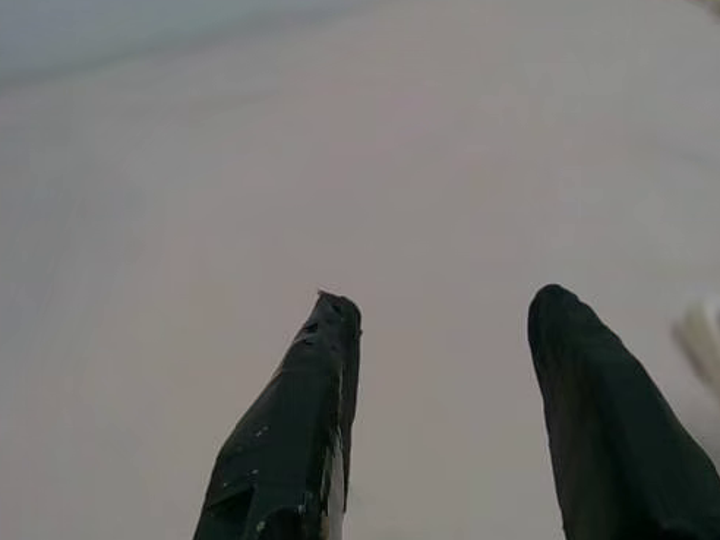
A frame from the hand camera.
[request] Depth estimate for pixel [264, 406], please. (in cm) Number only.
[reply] 7.4
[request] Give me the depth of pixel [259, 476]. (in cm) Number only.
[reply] 6.5
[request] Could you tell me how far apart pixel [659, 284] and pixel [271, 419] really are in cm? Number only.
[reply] 39.3
